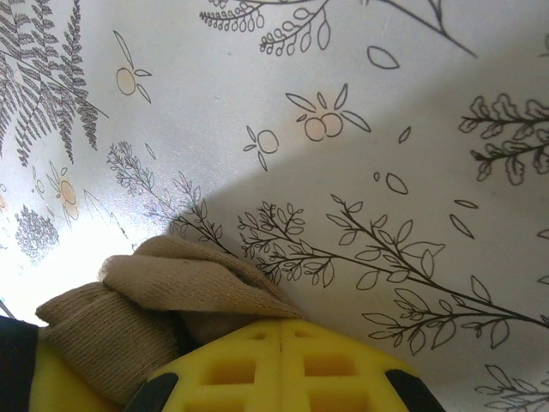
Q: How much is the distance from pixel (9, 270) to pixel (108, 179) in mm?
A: 159 mm
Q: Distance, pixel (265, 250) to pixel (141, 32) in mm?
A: 68 mm
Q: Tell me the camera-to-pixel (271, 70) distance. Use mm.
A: 73 mm
